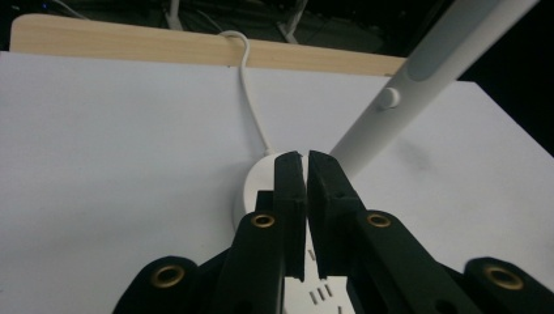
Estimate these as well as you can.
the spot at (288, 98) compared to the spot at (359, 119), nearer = spot at (359, 119)
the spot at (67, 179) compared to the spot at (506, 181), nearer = spot at (67, 179)
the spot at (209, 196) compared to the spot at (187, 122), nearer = spot at (209, 196)
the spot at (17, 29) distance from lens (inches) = 10.5
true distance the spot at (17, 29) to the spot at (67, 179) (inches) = 7.3
